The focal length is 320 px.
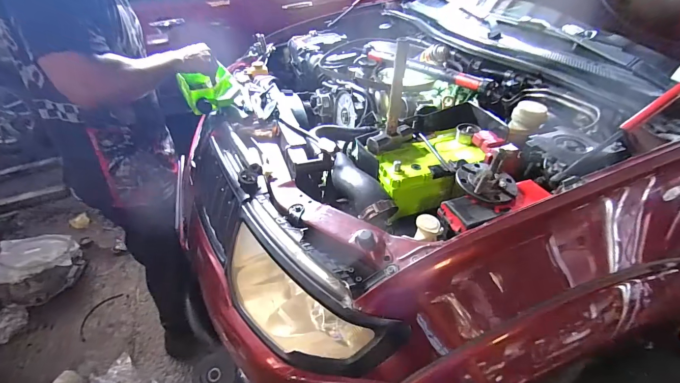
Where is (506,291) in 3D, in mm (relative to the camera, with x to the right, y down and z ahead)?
(594, 356, 1149)

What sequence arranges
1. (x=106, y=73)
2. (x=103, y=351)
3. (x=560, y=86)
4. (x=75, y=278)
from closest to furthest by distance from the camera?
(x=106, y=73)
(x=560, y=86)
(x=103, y=351)
(x=75, y=278)

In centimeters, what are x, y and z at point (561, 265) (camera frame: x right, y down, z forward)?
(71.4, 23.9, 103.9)

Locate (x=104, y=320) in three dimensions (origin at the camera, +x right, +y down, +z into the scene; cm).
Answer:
(-117.4, 64.2, 160.5)

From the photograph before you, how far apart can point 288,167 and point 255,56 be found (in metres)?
0.914

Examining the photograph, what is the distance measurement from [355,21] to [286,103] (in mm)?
878

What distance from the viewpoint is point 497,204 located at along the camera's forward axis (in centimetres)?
63.4

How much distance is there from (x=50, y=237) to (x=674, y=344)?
10.265 feet

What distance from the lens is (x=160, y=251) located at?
1.276 meters

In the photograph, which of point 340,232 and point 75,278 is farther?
point 75,278

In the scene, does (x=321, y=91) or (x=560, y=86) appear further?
(x=321, y=91)

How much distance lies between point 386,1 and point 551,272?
149.2 cm

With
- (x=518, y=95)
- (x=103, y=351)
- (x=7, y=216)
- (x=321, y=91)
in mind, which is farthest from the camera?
(x=7, y=216)

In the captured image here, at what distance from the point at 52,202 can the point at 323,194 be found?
2421 millimetres

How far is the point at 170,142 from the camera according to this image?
1082 millimetres

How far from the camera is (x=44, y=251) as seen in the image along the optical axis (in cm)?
162.6

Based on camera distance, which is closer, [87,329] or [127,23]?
[127,23]

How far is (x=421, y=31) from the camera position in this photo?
1.382m

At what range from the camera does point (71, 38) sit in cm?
71.7

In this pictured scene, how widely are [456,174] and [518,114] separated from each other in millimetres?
352

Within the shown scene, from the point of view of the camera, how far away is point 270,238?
2.208 feet

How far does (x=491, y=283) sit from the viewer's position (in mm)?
1134

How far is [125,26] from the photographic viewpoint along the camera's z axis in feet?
2.734
